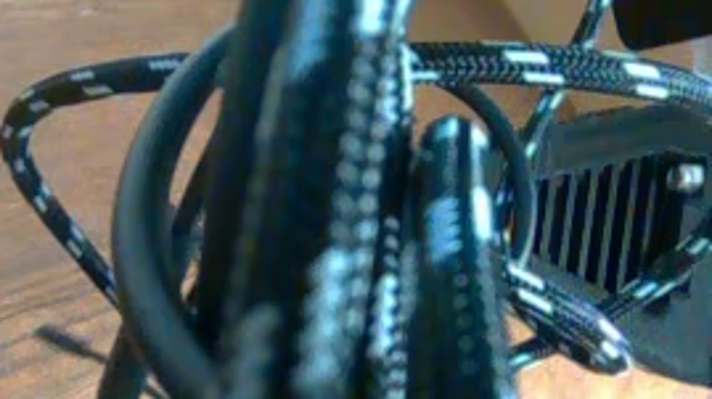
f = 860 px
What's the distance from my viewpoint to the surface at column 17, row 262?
363 millimeters
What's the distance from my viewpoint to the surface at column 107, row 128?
446 millimeters
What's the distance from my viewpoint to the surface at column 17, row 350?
340 millimeters
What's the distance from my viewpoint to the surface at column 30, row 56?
433 millimeters
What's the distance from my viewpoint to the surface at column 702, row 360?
196 millimeters
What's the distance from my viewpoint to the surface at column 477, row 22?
946 millimeters
